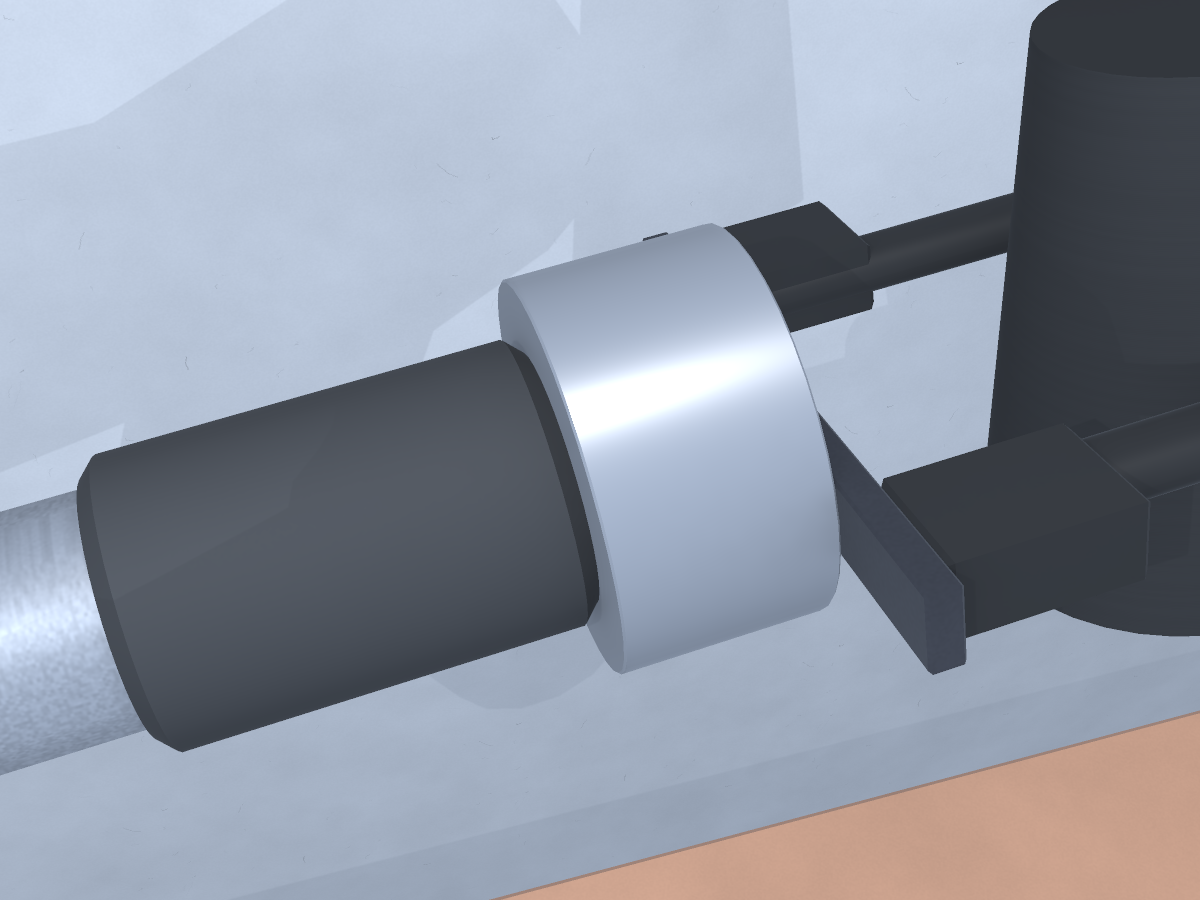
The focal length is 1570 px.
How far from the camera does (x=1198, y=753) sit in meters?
0.470

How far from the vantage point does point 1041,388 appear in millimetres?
277

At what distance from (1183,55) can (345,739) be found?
0.498 m

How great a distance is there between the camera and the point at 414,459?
0.784 ft

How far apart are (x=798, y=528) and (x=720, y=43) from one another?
0.267 metres

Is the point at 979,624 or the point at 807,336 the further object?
the point at 807,336

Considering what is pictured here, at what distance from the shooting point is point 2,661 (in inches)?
9.14

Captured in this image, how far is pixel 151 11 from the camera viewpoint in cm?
41.2

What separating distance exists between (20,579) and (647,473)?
9.5cm

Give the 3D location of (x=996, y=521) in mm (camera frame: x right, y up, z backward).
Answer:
(57, -10, -226)

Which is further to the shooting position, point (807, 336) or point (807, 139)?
point (807, 336)

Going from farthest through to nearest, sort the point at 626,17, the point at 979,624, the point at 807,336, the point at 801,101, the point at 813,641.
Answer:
1. the point at 813,641
2. the point at 807,336
3. the point at 801,101
4. the point at 626,17
5. the point at 979,624

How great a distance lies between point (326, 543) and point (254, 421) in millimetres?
26

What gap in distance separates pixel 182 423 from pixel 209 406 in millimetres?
11

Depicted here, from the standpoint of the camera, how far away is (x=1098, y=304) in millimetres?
261

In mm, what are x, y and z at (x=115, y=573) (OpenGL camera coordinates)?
(-71, -18, -231)

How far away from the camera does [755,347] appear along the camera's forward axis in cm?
23.8

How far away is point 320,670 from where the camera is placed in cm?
24.1

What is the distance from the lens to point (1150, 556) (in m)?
0.277

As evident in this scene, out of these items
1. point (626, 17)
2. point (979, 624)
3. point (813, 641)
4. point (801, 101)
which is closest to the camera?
point (979, 624)

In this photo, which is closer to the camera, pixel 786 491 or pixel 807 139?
pixel 786 491

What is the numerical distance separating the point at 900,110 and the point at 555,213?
118 millimetres

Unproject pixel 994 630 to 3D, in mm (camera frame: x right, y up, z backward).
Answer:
(190, -87, -755)
